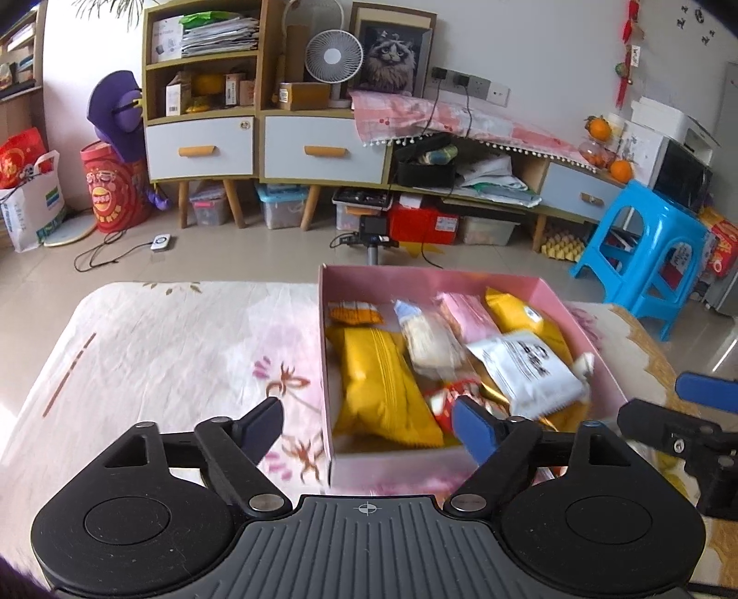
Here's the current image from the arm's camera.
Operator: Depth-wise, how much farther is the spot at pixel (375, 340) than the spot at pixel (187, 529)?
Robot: Compared with the spot at pixel (187, 529), the spot at pixel (375, 340) is farther from the lens by 0.215 metres.
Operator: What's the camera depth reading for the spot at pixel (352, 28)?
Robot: The spot at pixel (352, 28) sits 0.849 metres from the camera.
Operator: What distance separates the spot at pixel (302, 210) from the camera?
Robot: The z-distance from the camera to the spot at pixel (302, 210) is 1.107 metres.
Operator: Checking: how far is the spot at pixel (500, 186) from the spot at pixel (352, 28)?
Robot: In the real scene, the spot at pixel (500, 186) and the spot at pixel (352, 28) are separated by 0.746 metres, point to point.
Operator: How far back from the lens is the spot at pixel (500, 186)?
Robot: Looking through the camera, the spot at pixel (500, 186) is about 1.011 metres away.
